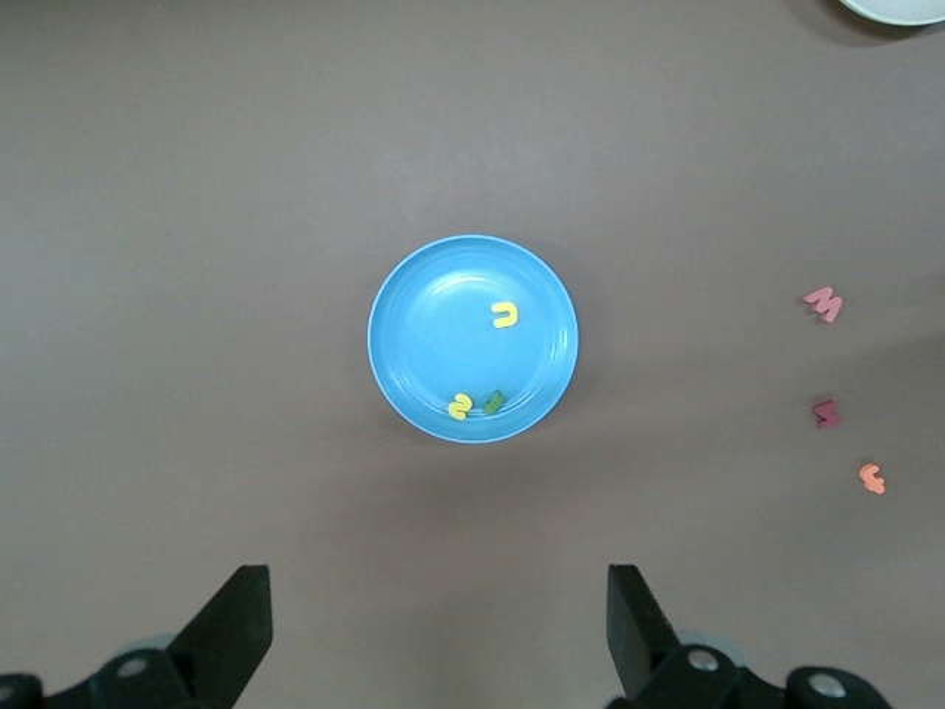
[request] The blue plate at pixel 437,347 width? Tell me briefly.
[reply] About 19.7 cm.
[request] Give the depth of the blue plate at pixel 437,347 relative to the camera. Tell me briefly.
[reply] 55.8 cm, roughly.
